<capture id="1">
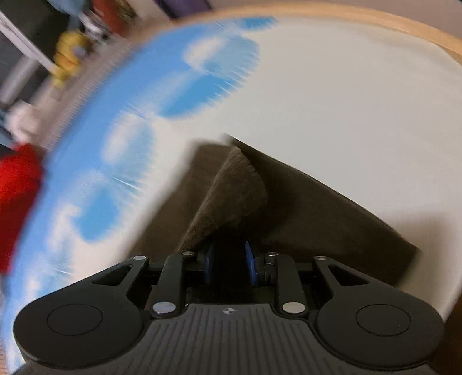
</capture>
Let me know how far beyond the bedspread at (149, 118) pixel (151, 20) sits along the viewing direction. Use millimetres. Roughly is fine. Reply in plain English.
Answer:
557 mm more distance.
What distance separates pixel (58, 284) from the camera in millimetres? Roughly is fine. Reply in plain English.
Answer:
Looks like 329 mm.
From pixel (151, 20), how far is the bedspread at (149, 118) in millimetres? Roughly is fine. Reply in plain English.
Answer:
My estimate is 1074 mm.
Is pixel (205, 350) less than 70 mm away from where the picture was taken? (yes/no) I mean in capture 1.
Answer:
Yes
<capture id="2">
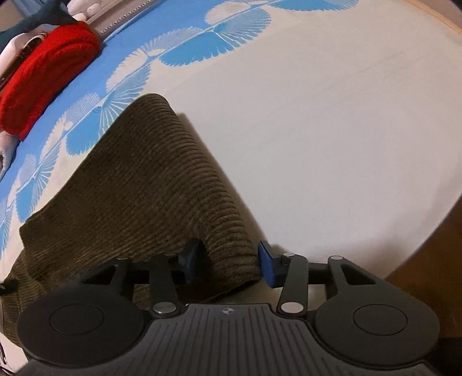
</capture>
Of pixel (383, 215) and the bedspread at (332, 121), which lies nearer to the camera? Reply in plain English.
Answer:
Pixel (383, 215) is in front.
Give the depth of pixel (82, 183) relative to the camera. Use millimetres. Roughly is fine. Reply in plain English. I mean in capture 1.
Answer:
Around 440 mm.
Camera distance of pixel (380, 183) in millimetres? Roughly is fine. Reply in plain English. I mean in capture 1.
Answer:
Roughly 165 mm from the viewpoint.
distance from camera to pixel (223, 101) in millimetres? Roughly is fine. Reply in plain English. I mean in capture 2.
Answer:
About 274 mm.
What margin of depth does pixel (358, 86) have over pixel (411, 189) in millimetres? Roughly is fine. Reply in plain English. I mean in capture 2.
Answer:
Pixel (358, 86) is farther by 60 mm.
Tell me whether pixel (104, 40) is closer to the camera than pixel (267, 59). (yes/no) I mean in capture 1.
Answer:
No
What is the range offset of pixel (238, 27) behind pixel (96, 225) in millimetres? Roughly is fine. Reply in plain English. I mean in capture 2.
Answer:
Around 158 mm deeper.
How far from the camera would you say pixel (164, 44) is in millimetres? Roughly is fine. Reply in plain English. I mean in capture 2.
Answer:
Estimated at 425 mm.
